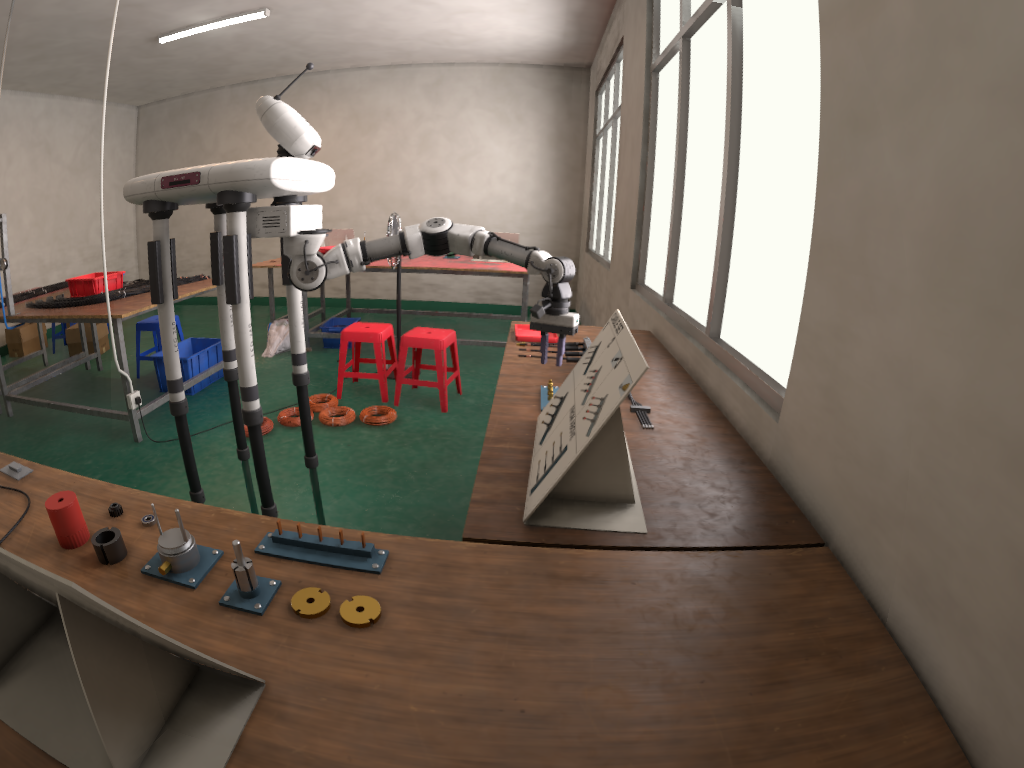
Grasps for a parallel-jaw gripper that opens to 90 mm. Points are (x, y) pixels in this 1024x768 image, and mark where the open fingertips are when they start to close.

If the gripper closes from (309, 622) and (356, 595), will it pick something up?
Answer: No

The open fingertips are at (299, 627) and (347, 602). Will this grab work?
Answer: No

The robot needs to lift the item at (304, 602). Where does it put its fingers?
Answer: [[283, 609], [338, 598]]

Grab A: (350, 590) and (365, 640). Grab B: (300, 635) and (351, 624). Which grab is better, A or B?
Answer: A

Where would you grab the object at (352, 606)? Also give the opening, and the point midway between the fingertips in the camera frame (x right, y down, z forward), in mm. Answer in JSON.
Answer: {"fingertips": [[350, 590], [374, 638]], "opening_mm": 90, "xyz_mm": [-180, 274, 550]}

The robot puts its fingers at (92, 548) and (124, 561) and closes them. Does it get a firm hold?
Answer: Yes

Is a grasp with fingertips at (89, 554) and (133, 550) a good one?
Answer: Yes

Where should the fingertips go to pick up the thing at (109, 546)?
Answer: [[92, 559], [131, 544]]

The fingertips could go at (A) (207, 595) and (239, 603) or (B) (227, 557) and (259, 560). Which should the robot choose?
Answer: B

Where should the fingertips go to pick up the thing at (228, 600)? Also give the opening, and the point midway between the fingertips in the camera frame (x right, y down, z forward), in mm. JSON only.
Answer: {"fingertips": [[224, 557], [260, 564]], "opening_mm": 53, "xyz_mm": [-327, 215, 533]}

